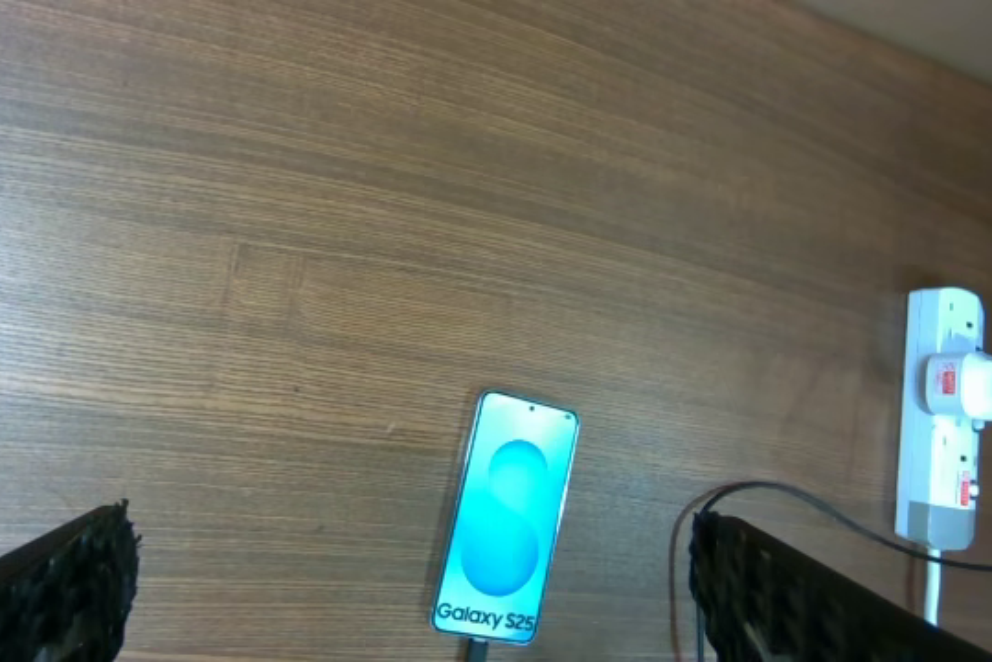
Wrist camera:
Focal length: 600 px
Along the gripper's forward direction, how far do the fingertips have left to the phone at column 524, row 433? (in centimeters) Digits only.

23.6

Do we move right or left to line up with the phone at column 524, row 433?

right

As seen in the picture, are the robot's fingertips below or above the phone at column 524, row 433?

below

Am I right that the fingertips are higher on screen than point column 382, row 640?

yes

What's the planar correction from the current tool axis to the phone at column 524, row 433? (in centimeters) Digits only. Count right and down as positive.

(6.2, 14.8)

